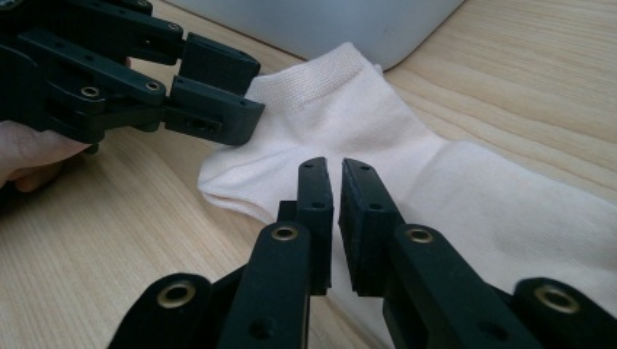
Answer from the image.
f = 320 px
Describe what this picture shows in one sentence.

Two black mechanical grippers, one with a person's hand visible beside it, are positioned around pale fabric sockwear on a light wooden surface.

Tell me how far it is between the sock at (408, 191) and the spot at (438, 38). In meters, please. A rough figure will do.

0.12 metres

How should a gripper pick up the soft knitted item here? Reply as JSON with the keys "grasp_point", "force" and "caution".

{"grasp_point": "the ribbed cuff or a raised fold of fabric", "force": "gentle but firm enough that the fabric does not slip", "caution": "avoid scraping the table or snagging and overstretching the knit"}

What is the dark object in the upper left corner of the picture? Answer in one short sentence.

It is a black mechanical gripper with jointed fingers.

